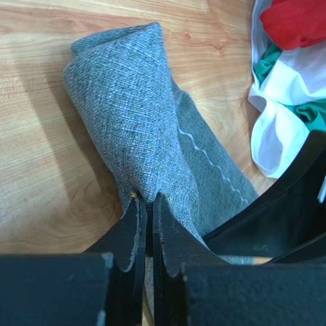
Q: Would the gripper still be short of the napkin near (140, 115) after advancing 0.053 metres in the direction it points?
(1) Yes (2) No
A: 2
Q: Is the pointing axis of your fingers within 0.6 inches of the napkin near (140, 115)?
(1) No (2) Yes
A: 1
